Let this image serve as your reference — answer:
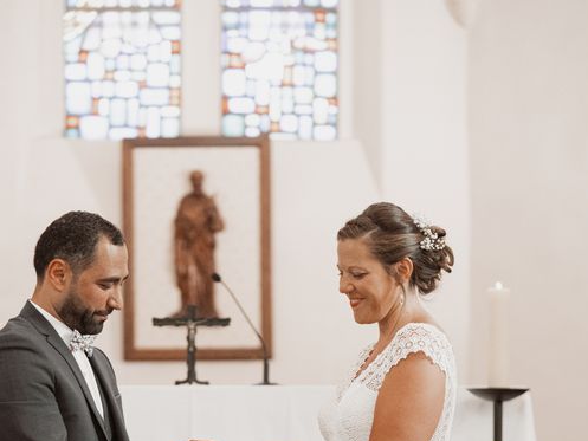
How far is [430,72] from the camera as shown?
968cm

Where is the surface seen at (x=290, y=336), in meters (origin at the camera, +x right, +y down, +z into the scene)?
(-0.03, 0.90, 9.51)

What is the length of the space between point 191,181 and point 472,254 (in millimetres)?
2264

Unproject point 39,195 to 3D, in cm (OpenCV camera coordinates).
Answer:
(-201, -20, 958)

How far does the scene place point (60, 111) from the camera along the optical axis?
9976 millimetres

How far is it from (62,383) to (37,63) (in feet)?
23.6

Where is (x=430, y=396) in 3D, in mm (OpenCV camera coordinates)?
(364, 472, 3275)

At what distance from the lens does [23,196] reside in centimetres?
956

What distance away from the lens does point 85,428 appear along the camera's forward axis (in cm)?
309

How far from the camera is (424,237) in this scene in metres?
3.52

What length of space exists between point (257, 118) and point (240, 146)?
0.47 m

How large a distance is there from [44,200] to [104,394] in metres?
6.40

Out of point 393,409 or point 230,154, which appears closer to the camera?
point 393,409

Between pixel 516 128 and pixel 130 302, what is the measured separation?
3.31m

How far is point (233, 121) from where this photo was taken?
9.96 meters

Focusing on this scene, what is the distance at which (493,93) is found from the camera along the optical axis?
9641 mm

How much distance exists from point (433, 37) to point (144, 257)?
286 cm

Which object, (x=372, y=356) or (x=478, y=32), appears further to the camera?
(x=478, y=32)

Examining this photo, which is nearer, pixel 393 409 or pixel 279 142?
pixel 393 409

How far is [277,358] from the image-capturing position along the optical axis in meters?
9.48

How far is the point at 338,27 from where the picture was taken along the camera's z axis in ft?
33.2
